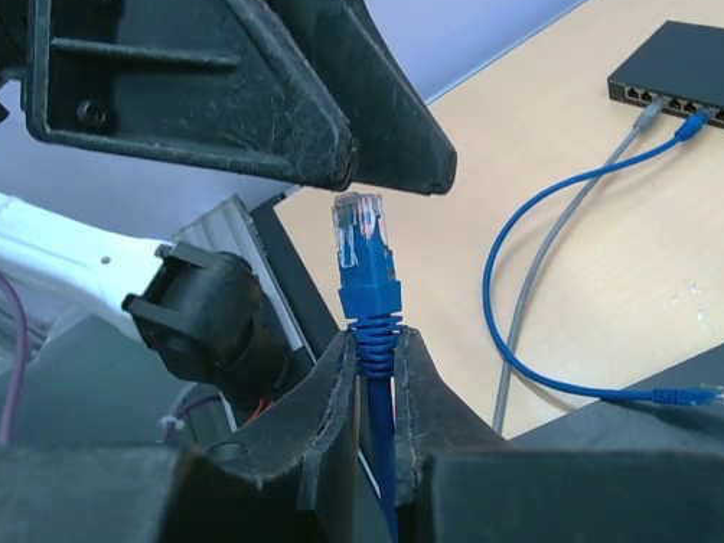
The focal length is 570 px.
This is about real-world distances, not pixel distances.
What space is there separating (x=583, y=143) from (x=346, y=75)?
1.387 ft

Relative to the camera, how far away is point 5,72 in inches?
9.06

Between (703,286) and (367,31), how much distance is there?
33.9 centimetres

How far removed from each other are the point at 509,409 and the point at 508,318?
0.253 ft

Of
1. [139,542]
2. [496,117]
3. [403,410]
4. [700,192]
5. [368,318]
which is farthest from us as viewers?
[496,117]

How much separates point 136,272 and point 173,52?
305 mm

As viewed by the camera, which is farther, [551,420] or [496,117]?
[496,117]

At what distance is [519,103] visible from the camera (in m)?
0.604

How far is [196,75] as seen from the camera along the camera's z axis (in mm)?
133

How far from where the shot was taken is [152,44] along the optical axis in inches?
5.50

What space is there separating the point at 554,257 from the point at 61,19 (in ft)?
1.308

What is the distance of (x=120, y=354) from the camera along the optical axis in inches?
24.69

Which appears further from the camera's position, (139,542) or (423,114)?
(423,114)

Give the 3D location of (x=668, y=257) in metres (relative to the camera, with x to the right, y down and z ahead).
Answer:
(0.232, -0.010, 0.415)

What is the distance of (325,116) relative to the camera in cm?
11.5

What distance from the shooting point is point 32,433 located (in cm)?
60.6

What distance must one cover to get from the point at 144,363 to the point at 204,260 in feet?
0.773

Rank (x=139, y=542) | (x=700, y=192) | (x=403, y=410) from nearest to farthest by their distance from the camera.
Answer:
1. (x=139, y=542)
2. (x=403, y=410)
3. (x=700, y=192)

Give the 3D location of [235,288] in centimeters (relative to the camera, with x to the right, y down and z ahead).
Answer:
(-9.0, 1.2, 41.9)

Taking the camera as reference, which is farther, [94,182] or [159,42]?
[94,182]

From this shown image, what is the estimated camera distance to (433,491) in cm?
3.3

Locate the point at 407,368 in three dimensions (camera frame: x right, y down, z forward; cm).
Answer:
(0.9, 1.9, 11.3)

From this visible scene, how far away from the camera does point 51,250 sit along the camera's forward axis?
1.367 ft
